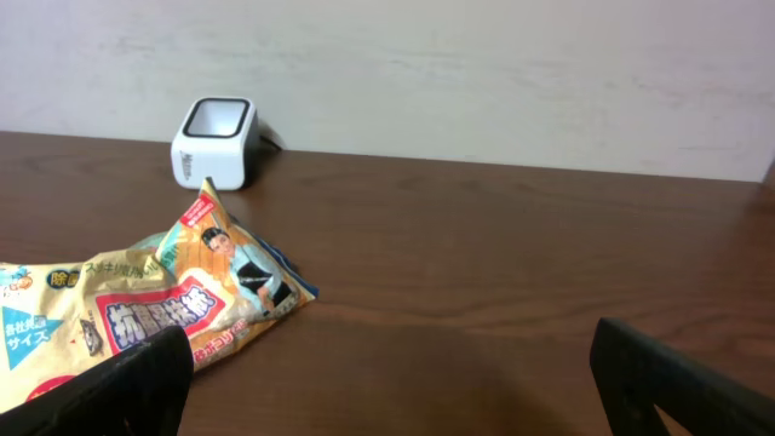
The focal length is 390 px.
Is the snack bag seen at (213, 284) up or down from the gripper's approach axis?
down
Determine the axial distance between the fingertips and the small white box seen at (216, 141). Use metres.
0.388
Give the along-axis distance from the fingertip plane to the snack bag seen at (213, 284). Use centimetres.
16.2
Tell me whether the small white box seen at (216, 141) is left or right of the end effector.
left
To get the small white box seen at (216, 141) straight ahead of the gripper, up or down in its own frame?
down
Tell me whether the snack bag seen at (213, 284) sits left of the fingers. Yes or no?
Yes
